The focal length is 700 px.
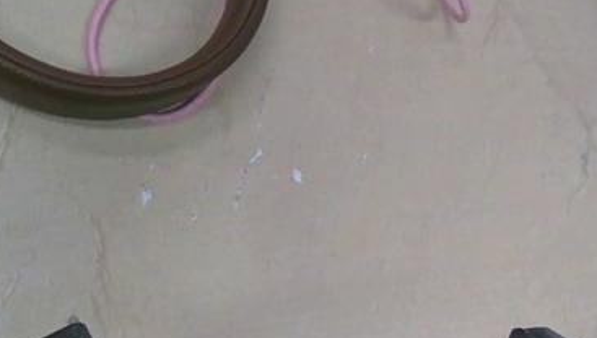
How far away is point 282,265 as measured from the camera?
0.320 m

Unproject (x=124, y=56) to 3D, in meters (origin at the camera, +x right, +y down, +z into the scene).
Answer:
(-0.074, -0.048, 0.313)

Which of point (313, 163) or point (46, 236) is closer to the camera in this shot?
point (46, 236)

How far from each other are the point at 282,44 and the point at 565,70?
0.184m

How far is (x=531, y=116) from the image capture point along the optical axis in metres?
0.399

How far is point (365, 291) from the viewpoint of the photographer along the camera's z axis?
33.4 cm

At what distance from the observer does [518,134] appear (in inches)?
15.45

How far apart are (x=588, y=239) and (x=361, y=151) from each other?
15.5cm

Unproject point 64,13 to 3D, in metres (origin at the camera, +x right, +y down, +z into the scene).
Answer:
(-0.098, -0.065, 0.307)

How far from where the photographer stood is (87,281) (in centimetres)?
28.7

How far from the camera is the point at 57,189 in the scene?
0.290 m

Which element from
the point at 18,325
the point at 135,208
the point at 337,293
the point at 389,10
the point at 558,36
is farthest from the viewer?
the point at 558,36

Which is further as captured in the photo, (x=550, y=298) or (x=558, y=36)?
(x=558, y=36)

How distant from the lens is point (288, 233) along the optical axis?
0.325 metres

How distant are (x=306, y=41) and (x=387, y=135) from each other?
0.062 m

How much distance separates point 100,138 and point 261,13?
85mm

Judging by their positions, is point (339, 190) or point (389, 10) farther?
point (389, 10)

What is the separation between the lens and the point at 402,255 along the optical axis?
0.346 meters

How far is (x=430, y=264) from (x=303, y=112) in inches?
3.93

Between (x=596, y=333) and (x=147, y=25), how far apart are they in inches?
11.55

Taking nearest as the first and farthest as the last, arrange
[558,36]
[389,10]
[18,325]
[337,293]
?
[18,325], [337,293], [389,10], [558,36]

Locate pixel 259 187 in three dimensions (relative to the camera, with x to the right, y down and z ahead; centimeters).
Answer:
(-1.7, 0.9, 32.4)

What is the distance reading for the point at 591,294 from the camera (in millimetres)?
390
